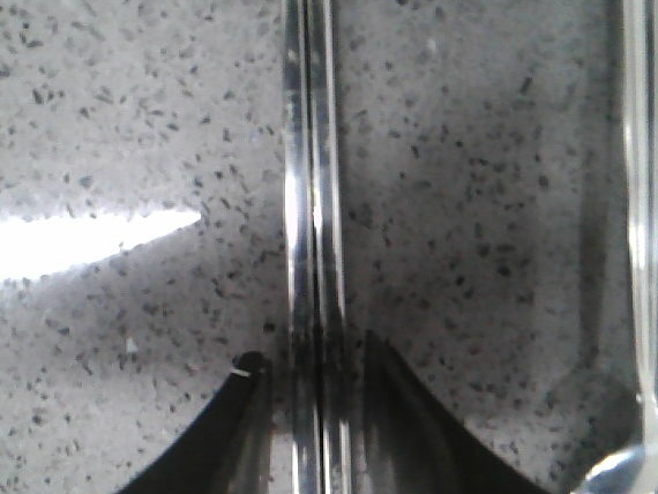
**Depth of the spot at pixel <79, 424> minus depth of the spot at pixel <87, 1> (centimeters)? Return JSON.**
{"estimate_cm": 2.1}

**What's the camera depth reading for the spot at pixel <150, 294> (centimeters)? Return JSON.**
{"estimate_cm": 12.0}

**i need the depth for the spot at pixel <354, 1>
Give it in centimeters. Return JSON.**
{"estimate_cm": 11.0}

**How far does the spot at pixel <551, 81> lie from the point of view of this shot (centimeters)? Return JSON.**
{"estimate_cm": 11.8}

